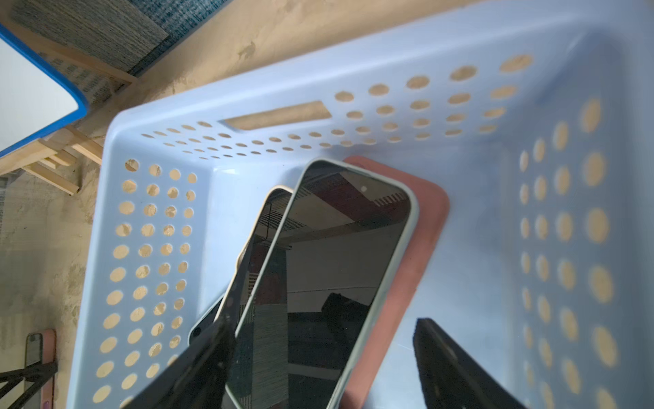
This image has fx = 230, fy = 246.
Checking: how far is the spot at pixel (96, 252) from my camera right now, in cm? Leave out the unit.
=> 15.5
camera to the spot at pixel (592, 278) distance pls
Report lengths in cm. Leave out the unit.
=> 6.5
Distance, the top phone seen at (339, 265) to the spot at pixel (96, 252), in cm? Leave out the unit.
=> 16.4
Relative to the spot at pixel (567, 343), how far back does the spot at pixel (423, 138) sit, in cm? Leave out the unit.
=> 5.7
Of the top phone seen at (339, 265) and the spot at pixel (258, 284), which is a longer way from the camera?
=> spot at pixel (258, 284)
